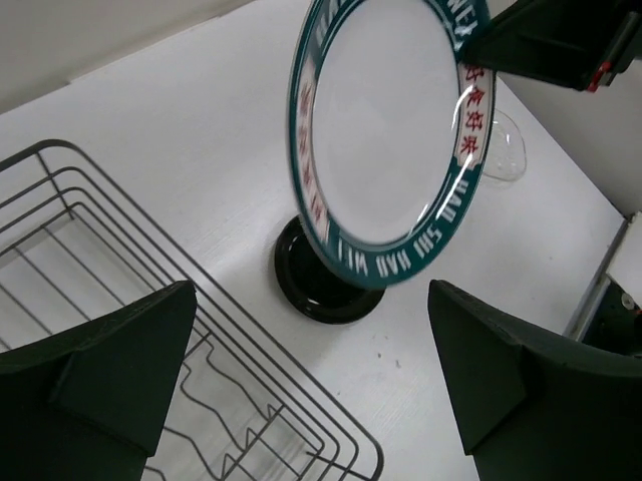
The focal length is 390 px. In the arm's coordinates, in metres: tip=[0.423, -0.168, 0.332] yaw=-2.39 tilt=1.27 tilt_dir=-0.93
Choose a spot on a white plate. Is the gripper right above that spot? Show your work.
White plate: at (391, 119)
Spot straight below the gripper: (225, 358)
Error right in the image ≈ 0.064 m
Error up in the image ≈ 0.123 m
Image right, in the arm's axes = (cos(yaw), sin(yaw)) = (cos(-2.39), sin(-2.39)) = (-0.731, -0.683)
Image up, in the arm's axes = (-sin(yaw), cos(yaw)) = (0.683, -0.731)
Move = error right × image right + error up × image up = 0.064 × (-0.731, -0.683) + 0.123 × (0.683, -0.731) = (0.037, -0.134) m
New position = tip + move = (0.423, -0.168) + (0.037, -0.134) = (0.460, -0.302) m
Length of the move = √(0.037² + (-0.134)²) = 0.139 m
Lined up (within 0.02 m)? 0.139 ≥ 0.02, so no
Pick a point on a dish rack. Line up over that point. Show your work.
Dish rack: at (83, 253)
Spot straight below the gripper: (225, 358)
Error right in the image ≈ -0.154 m
Error up in the image ≈ 0.103 m
Image right, in the arm's axes = (cos(yaw), sin(yaw)) = (cos(-2.39), sin(-2.39)) = (-0.731, -0.683)
Image up, in the arm's axes = (-sin(yaw), cos(yaw)) = (0.683, -0.731)
Move = error right × image right + error up × image up = -0.154 × (-0.731, -0.683) + 0.103 × (0.683, -0.731) = (0.183, 0.030) m
New position = tip + move = (0.423, -0.168) + (0.183, 0.030) = (0.606, -0.138) m
Length of the move = √(0.183² + 0.030²) = 0.185 m
Already lined up (within 0.02 m)? 0.185 ≥ 0.02, so no
